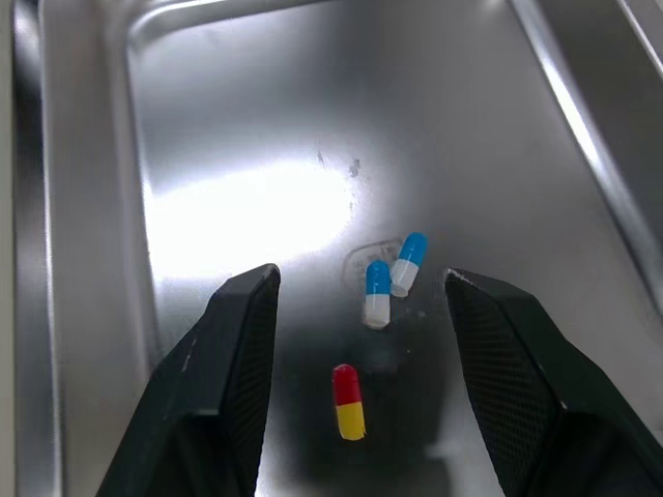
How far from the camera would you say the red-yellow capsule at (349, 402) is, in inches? ~5 in
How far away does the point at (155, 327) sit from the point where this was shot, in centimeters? ~12 cm
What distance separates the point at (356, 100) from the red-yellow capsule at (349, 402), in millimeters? ~104 mm
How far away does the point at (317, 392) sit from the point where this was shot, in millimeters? ~119 mm
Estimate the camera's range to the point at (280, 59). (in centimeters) ~15 cm
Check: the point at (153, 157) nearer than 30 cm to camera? Yes
